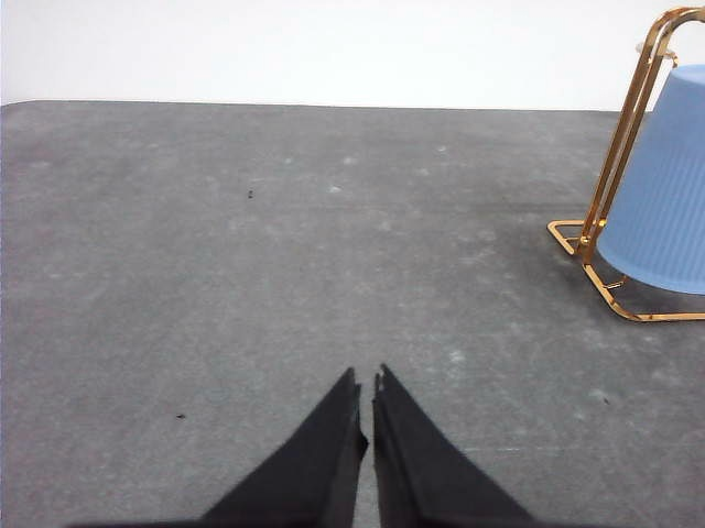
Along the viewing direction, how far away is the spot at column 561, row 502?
Measured from the camera, the spot at column 561, row 502 is 8.6 inches away.
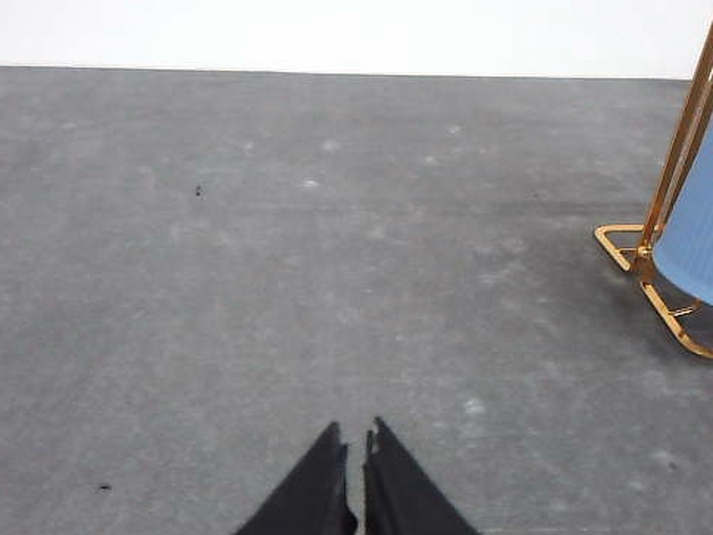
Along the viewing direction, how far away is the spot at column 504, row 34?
Measured from the camera, the spot at column 504, row 34 is 27.4 inches away.
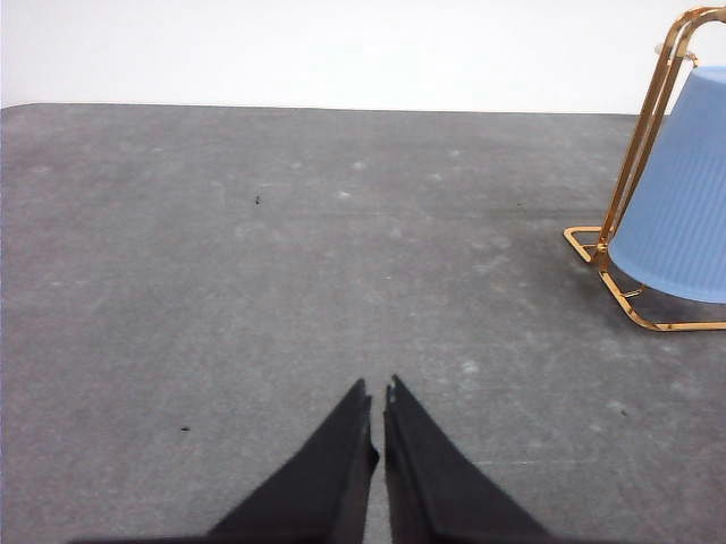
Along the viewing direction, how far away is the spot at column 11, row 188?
Measured from the camera, the spot at column 11, row 188 is 17.9 inches away.
